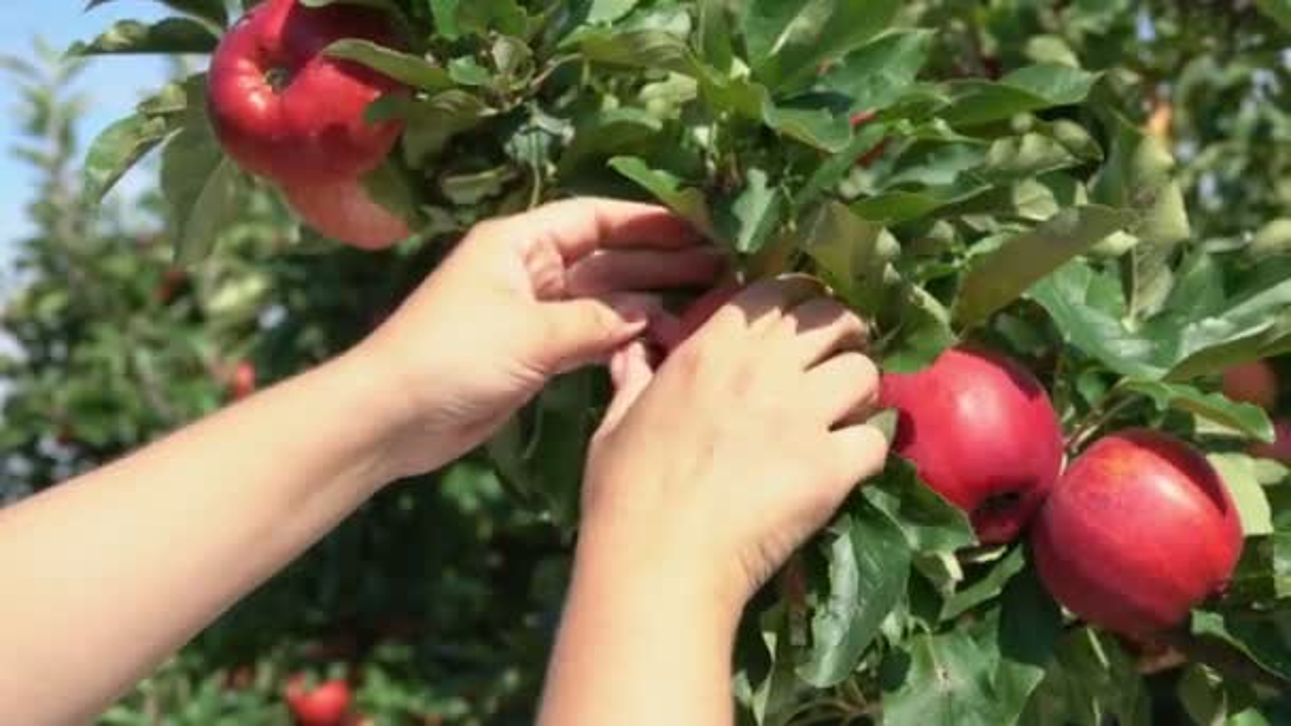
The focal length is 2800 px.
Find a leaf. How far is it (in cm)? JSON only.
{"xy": [1154, 209], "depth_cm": 110.4}
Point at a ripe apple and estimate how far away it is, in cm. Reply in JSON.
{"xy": [1137, 533], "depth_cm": 105.5}
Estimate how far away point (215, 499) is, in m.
1.049
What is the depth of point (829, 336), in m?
1.030
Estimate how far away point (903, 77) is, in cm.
106.5
